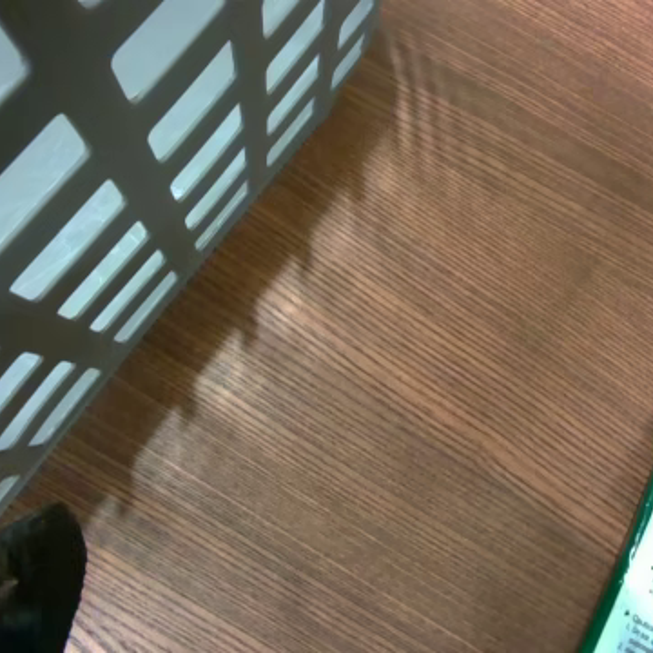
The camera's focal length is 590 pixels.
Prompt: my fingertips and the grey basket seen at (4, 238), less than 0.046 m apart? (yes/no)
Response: no

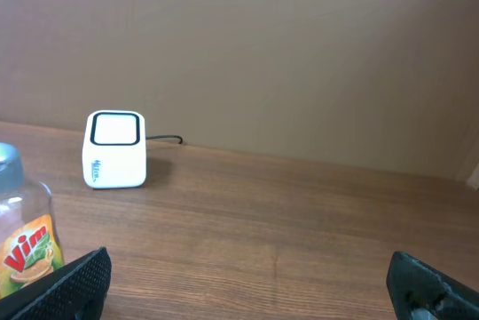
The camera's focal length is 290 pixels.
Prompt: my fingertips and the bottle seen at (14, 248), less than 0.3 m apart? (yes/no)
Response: yes

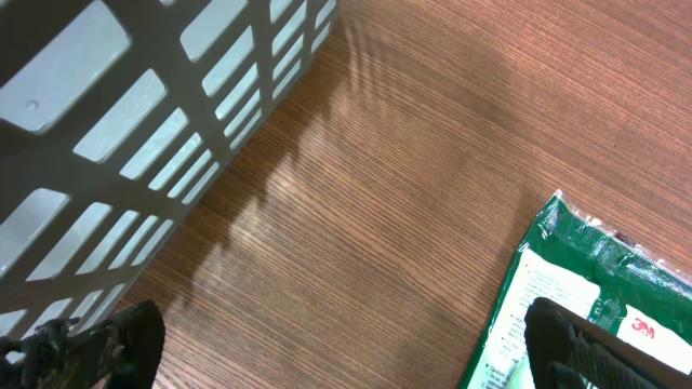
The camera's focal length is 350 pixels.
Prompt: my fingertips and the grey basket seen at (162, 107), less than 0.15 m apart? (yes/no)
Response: yes

